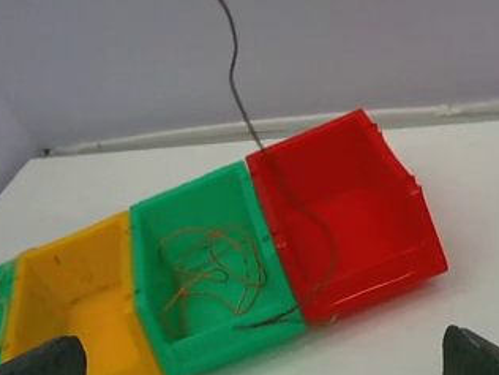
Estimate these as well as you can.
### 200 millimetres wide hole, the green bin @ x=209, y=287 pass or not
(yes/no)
yes

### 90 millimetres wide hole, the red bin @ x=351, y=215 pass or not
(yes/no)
no

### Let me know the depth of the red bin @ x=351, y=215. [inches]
~23 inches

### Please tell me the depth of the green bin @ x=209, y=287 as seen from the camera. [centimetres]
~59 centimetres

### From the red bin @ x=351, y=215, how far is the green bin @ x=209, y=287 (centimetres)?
~15 centimetres

